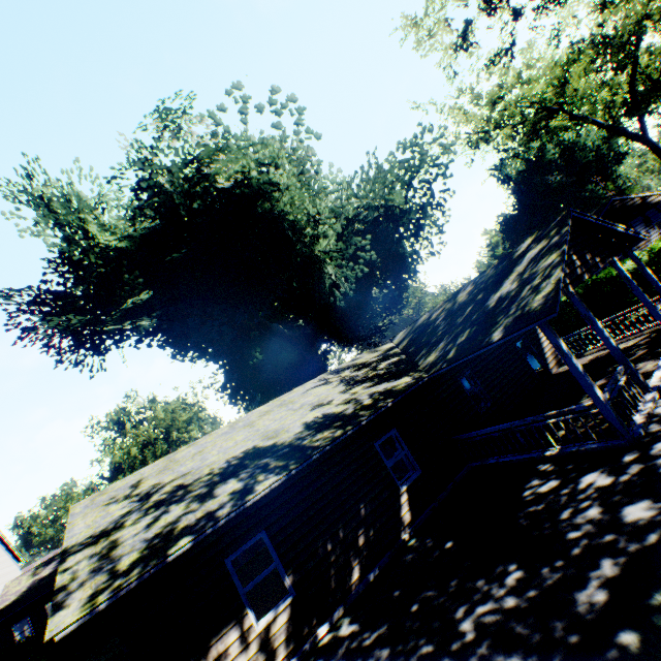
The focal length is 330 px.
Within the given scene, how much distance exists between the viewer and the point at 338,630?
7.50 meters

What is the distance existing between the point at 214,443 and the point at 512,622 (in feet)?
31.2

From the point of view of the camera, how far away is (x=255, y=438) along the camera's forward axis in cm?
1064

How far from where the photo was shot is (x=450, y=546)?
26.4 feet

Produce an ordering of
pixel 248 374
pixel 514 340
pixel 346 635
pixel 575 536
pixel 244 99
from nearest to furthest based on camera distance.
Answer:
pixel 575 536, pixel 346 635, pixel 514 340, pixel 244 99, pixel 248 374

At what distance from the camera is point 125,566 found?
6.13 meters

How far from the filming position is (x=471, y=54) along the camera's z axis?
863 inches

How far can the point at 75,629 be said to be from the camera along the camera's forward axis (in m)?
17.8

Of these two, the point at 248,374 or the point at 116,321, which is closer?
the point at 116,321

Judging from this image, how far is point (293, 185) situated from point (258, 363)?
14616 mm

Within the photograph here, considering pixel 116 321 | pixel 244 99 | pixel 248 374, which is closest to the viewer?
pixel 116 321

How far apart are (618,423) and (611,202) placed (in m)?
25.6

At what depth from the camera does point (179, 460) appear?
11227 mm

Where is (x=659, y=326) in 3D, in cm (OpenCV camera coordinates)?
(1385, -15, 1391)

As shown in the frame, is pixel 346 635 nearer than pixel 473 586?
No

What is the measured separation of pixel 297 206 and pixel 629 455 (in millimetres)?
16727

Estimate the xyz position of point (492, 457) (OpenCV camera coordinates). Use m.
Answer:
(5.27, 4.12, 10.77)

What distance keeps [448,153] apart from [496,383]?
14.2 meters

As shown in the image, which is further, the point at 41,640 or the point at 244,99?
the point at 244,99

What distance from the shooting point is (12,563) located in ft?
106

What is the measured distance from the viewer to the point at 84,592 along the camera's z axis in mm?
5797

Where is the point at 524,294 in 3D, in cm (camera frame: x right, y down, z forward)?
(544, -100, 928)

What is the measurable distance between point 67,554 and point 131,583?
308 centimetres
